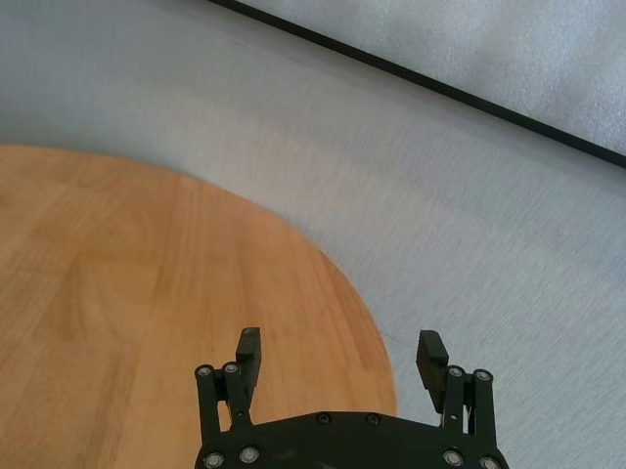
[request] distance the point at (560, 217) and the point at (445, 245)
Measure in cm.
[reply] Around 14.4 cm.
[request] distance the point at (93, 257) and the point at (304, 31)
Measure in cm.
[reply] Around 34.3 cm.
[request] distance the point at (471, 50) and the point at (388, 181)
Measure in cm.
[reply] Around 18.1 cm.
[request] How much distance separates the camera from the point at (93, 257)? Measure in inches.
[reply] I'd estimate 14.6 in.
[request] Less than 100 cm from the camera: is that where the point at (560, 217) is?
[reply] Yes
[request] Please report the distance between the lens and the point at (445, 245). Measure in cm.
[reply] Close to 53.6 cm.
